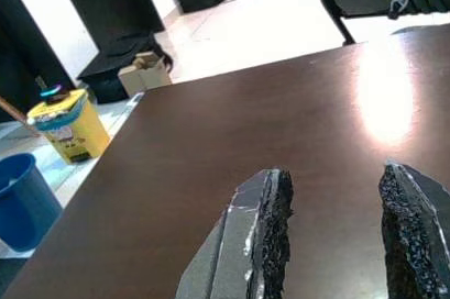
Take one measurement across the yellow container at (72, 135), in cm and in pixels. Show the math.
Real span ≈ 22.3 cm
Endpoints: (56, 103), (85, 159)
Apparent span = √((85 − 56)² + (159 − 103)²) = 63 px
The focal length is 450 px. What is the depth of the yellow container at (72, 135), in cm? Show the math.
Depth = focal length × real span ÷ apparent span = 450 × 22.3 ÷ 63 = 159.3 cm
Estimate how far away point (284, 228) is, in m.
0.10
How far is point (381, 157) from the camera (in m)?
0.42
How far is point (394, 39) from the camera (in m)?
0.61
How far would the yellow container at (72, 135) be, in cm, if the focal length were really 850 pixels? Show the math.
Depth = focal length × real span ÷ apparent span = 850 × 22.3 ÷ 63 = 300.9 cm
